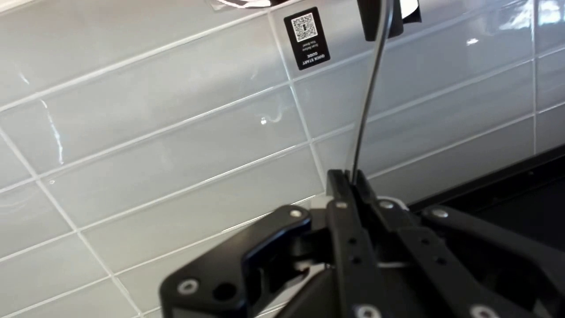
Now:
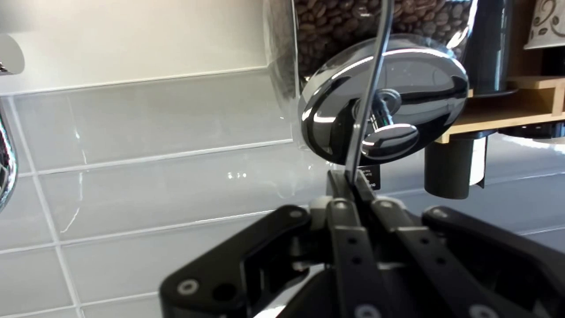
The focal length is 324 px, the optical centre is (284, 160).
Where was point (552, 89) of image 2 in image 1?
out of view
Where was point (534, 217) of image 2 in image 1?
[494, 54]
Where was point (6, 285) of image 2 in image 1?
[7, 224]
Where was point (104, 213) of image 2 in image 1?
[68, 139]
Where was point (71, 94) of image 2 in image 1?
out of view
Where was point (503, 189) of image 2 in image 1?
[457, 30]
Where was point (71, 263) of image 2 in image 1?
[56, 193]
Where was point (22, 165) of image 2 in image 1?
out of view
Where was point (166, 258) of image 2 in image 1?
[142, 171]
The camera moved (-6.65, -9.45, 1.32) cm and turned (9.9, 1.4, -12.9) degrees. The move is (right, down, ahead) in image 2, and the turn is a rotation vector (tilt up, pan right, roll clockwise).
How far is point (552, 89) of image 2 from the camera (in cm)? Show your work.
Match in image 1: out of view, so can't triangulate
Depth by eye ≈ 33.6 cm
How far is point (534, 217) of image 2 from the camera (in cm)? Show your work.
Match in image 1: (494, 54)
Lens distortion: small
Without the rotation = (494, 54) rotated by (-9.9, -1.4, 12.9) degrees = (489, 160)
Disparity in y = 160 − 217 = -57 px
Pixels from centre = 160 − 160 = 0 px
Depth = (focal length × move down − pixels from centre × move ahead) ÷ disparity = (324 × (-9.45) − 0 × 1.32) ÷ (-57) = (-3061.8 − 0) ÷ (-57) = -3061.8 ÷ (-57) = 53.7 cm
